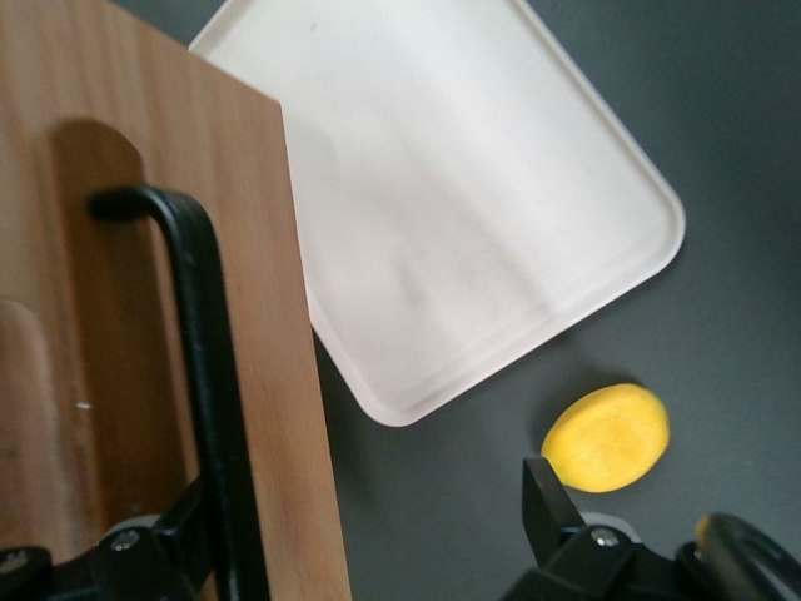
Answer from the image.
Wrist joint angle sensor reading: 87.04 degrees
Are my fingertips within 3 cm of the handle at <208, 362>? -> no
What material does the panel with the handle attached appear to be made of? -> It appears to be wood.
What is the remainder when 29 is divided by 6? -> The remainder is 5.
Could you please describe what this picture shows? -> The picture shows a white tray with rounded corners and a yellow, rounded object on a dark surface, beside a wooden panel with a black handle, with black gripper parts visible along the lower edge.
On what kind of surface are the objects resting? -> A plain, dark grey surface.
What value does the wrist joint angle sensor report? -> 87.04 degrees.
